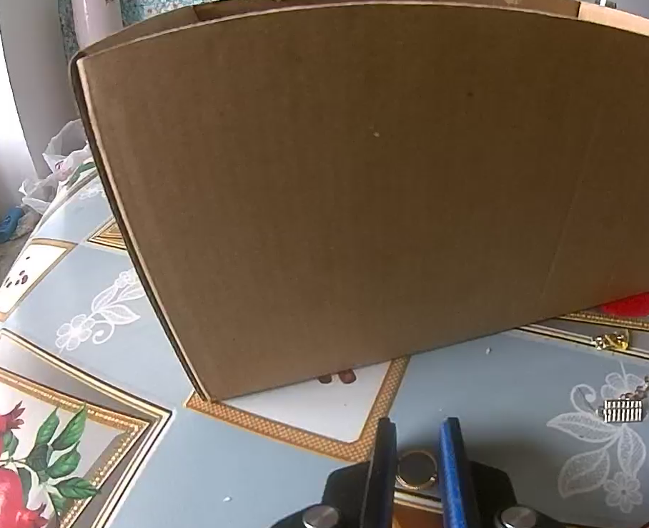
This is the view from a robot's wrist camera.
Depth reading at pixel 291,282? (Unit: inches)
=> ~4.6 in.
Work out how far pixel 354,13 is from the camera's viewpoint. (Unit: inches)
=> ~3.1 in.
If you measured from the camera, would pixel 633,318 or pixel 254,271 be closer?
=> Pixel 254,271.
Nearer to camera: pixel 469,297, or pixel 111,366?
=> Pixel 469,297.
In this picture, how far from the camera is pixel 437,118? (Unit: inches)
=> ~3.8 in.
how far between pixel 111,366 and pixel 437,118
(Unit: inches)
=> ~5.9 in.
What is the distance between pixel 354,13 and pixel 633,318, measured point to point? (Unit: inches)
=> ~6.2 in.
